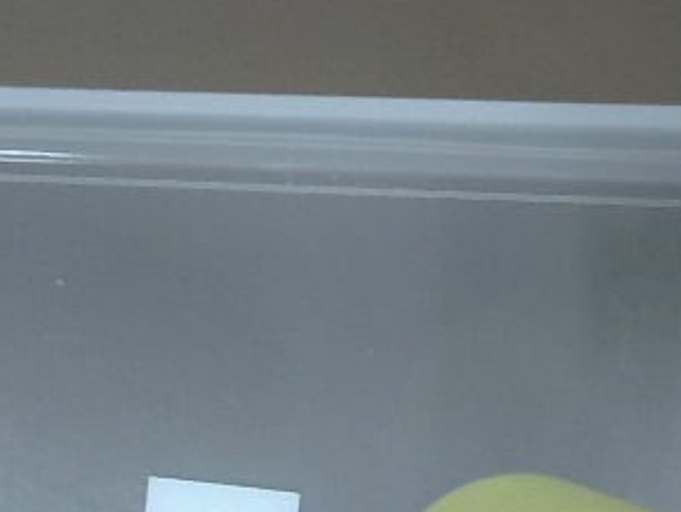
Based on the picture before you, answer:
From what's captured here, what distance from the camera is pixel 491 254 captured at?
30.1 centimetres

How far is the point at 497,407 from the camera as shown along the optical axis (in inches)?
11.92

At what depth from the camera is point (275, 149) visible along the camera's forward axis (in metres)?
0.30

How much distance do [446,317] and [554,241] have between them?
38 mm

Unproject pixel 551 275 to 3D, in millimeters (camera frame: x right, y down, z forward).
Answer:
(60, 5, 301)

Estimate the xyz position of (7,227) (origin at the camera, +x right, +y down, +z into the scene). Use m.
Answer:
(-0.100, -0.008, 0.311)

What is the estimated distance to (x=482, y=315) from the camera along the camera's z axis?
0.992 feet

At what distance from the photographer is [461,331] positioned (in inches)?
11.92

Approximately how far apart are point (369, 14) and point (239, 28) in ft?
0.13

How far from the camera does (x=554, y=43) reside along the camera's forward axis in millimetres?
299

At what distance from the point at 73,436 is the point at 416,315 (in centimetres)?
10.8

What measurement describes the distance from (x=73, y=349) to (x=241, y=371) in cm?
5.1

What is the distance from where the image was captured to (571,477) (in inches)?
11.89

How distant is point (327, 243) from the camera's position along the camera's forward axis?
305mm

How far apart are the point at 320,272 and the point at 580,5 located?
10.7 cm

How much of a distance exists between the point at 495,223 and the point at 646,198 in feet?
0.14

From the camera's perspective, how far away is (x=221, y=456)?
1.013 feet

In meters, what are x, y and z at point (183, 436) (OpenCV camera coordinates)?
(-0.046, 0.053, 0.309)
